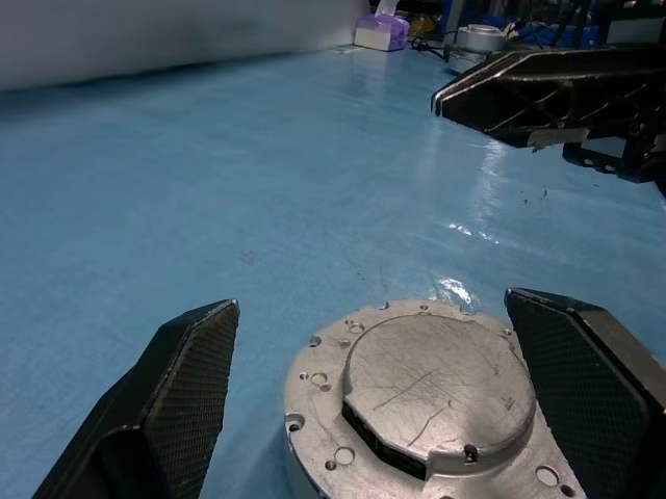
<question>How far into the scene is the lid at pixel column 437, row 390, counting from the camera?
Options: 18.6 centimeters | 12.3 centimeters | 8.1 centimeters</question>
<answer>12.3 centimeters</answer>
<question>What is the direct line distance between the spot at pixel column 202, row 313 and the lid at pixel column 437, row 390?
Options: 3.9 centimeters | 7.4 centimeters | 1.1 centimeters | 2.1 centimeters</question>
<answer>7.4 centimeters</answer>
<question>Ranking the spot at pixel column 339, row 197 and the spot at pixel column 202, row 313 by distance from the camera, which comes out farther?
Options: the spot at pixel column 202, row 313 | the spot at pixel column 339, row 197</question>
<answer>the spot at pixel column 339, row 197</answer>
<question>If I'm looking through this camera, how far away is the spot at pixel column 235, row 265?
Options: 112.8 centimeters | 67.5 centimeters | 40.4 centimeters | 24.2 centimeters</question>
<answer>24.2 centimeters</answer>
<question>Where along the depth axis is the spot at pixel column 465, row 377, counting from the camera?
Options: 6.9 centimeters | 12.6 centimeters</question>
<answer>12.6 centimeters</answer>
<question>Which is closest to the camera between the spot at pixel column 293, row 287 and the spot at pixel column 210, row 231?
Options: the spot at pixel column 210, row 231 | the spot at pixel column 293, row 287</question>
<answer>the spot at pixel column 293, row 287</answer>
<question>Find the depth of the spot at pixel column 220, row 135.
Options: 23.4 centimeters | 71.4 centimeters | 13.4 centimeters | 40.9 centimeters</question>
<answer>40.9 centimeters</answer>
